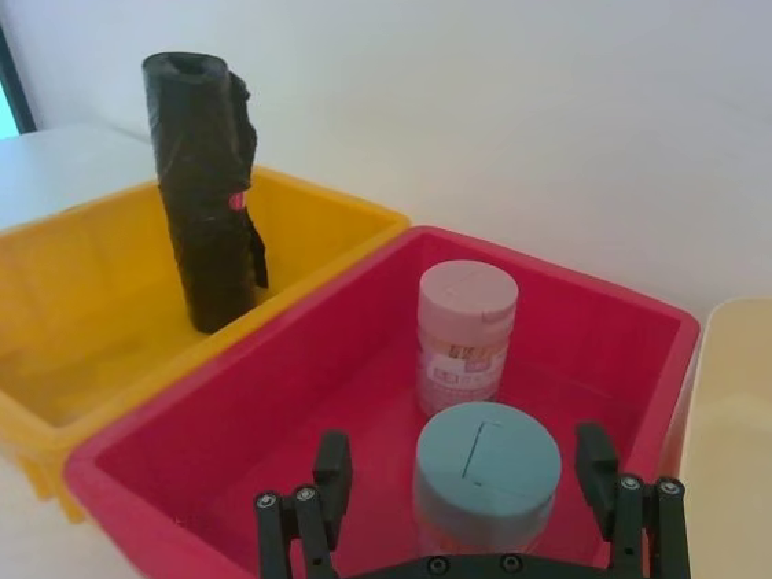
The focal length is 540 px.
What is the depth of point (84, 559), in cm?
22.6
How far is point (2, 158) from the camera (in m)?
0.537
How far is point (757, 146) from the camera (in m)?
0.320
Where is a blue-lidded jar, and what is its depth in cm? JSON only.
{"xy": [486, 471], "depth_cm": 17.7}
